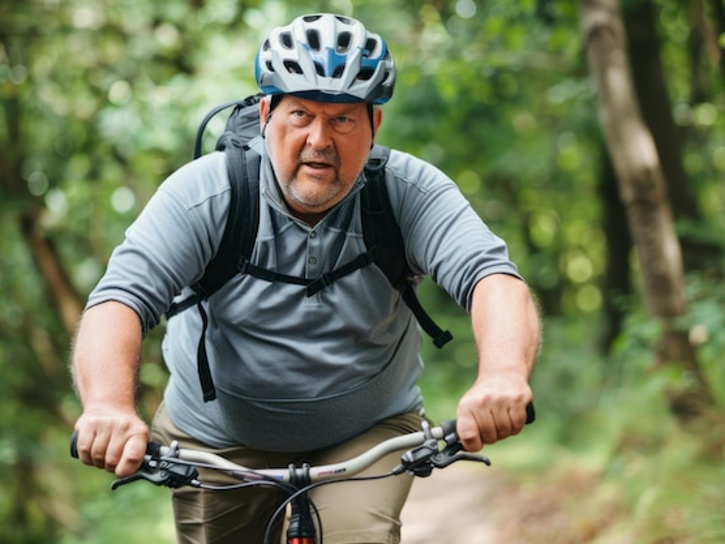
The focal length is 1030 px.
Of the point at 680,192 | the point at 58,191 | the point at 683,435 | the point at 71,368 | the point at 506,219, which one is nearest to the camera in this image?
the point at 71,368

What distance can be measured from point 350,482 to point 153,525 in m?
5.74

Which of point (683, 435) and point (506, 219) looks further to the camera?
point (506, 219)

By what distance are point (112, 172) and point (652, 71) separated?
241 inches

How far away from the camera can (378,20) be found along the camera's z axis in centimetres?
966

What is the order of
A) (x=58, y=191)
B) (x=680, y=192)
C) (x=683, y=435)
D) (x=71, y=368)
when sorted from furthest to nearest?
(x=58, y=191)
(x=680, y=192)
(x=683, y=435)
(x=71, y=368)

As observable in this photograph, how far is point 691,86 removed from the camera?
12.5 meters

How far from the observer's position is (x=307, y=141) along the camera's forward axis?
327cm

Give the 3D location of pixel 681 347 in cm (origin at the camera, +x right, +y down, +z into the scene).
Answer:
(211, 50, 684)

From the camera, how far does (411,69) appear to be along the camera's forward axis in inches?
355

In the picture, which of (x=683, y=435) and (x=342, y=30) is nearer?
(x=342, y=30)

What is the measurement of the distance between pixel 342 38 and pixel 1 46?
783 cm

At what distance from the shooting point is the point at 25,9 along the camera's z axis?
9.78 metres

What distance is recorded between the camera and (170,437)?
3.84 meters

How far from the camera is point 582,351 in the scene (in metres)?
14.1

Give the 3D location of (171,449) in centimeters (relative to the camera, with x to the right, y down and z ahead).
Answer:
(-51, 47, 276)

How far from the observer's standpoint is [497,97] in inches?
429

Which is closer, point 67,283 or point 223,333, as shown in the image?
point 223,333

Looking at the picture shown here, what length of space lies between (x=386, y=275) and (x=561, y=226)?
1832 centimetres

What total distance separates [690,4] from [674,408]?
13.8 feet

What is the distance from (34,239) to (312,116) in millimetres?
7936

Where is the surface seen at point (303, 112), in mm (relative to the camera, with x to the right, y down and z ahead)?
(-190, -509, 3302)

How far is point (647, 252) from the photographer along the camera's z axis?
674 cm
